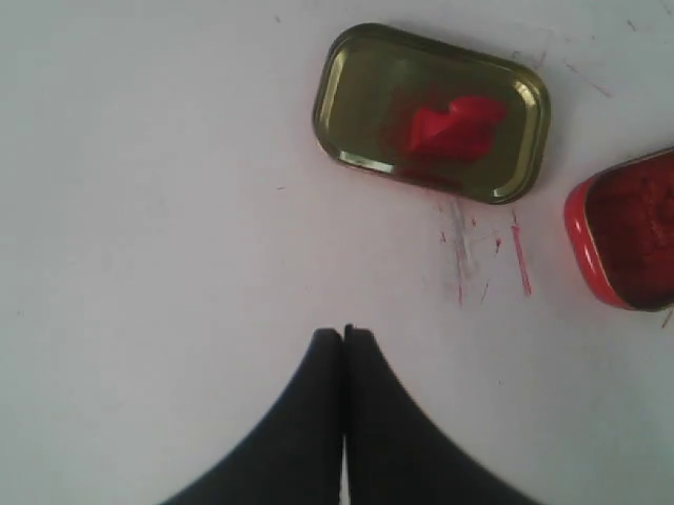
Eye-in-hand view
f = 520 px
The actual distance between the spot at pixel (137, 34) and the spot at pixel (167, 467) is close to 9.3 inches.
From the viewpoint of this photo, the spot at pixel (119, 355) is 10.6 inches away.
From the lens, the spot at pixel (205, 323) is about 10.9 inches away.
The spot at pixel (167, 467) sits 10.5 inches from the camera.
The depth of the spot at pixel (535, 445) is 11.3 inches.
